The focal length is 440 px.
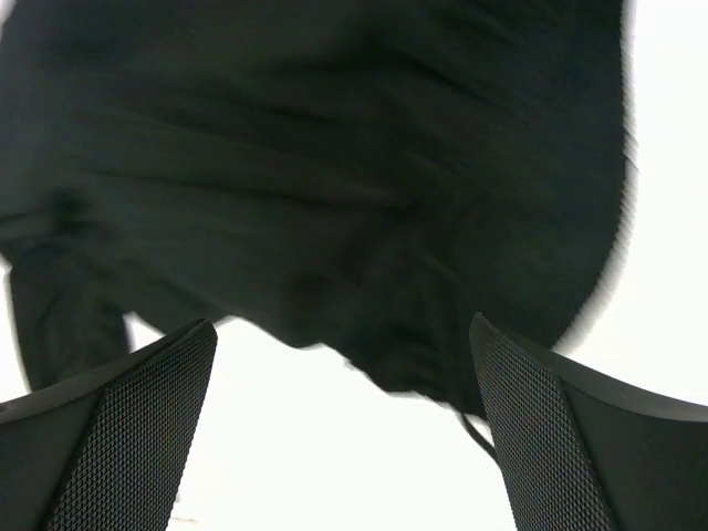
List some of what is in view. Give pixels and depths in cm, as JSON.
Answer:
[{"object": "trousers", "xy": [333, 178], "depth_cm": 25.0}]

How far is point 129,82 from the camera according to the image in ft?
1.007

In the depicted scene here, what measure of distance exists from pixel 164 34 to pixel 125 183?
0.107 metres

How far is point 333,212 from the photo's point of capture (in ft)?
0.832

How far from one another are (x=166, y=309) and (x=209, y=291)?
0.073m

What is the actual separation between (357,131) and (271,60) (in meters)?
0.068

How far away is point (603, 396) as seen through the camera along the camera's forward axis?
7.6 cm

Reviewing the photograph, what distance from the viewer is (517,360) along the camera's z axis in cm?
10.4

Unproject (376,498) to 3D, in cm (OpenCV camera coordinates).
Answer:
(1.4, 16.0, 30.1)

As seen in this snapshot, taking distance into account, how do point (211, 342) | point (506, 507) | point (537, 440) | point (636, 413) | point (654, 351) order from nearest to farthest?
point (636, 413) < point (537, 440) < point (211, 342) < point (654, 351) < point (506, 507)

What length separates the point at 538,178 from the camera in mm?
214

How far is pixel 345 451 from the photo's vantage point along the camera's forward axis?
308 millimetres

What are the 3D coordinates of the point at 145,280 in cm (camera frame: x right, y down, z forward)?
(-17.4, 0.9, 35.8)

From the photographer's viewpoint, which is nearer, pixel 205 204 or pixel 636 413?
pixel 636 413

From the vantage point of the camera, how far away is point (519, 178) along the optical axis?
0.217 m

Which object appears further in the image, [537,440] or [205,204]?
[205,204]

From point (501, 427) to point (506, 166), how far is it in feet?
0.473

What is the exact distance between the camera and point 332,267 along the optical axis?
0.259 meters
